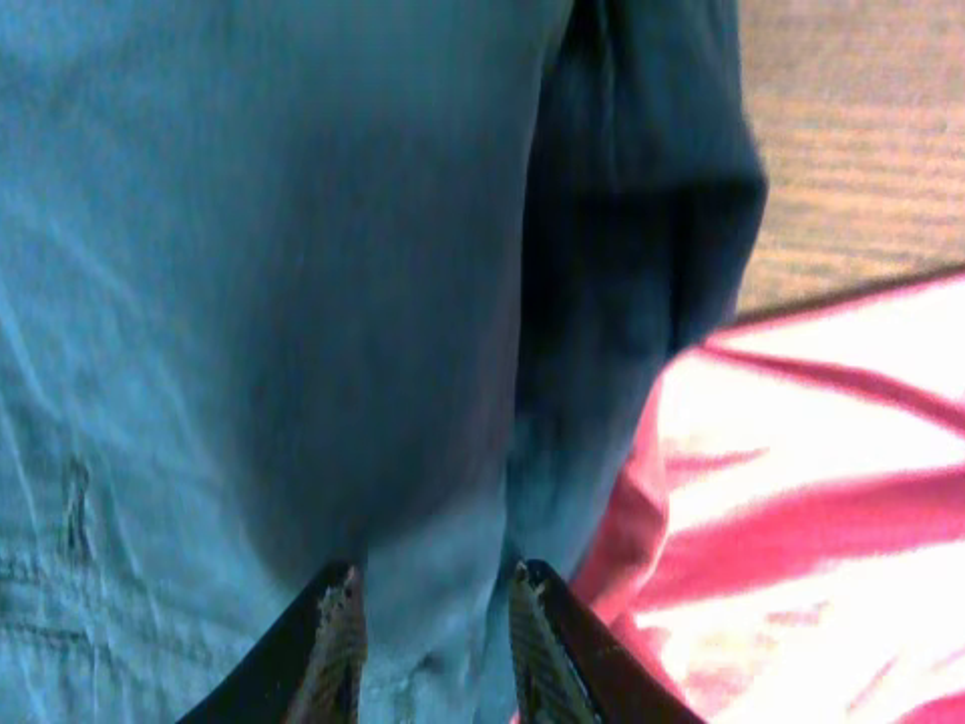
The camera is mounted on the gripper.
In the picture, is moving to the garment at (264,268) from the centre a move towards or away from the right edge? away from
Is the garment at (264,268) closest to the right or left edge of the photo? left
